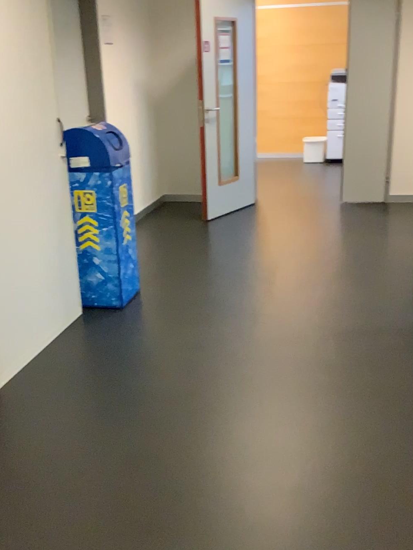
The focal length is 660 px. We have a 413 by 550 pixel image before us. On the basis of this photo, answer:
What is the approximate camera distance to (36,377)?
3.21 m

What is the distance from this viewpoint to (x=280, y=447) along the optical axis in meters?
2.56

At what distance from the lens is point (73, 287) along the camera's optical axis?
155 inches

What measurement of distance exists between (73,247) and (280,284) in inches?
54.0

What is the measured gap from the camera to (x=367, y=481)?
7.66 ft

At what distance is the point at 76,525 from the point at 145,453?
458 millimetres

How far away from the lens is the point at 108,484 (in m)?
2.36

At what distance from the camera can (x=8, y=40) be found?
9.99ft

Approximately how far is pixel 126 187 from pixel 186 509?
2.31m

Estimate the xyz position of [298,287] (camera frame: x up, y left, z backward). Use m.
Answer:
(-0.08, -0.60, -4.32)

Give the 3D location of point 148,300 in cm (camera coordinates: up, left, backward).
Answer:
(-16, 37, -420)

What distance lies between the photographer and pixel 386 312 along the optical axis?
3839 millimetres

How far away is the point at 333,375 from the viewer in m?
3.13

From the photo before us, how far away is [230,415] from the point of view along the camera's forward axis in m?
2.80

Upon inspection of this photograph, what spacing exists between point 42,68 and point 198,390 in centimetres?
177

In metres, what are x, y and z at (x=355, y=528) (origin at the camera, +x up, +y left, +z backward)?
(-0.81, -0.48, -2.10)
